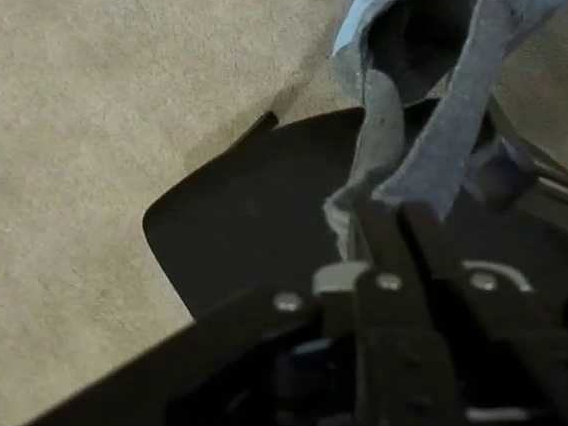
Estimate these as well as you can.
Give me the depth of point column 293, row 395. 12.5 centimetres
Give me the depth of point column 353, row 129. 76.7 centimetres
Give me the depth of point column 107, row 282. 152.8 centimetres
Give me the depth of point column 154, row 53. 128.5 centimetres
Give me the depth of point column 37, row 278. 158.3 centimetres
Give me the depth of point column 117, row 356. 160.5 centimetres
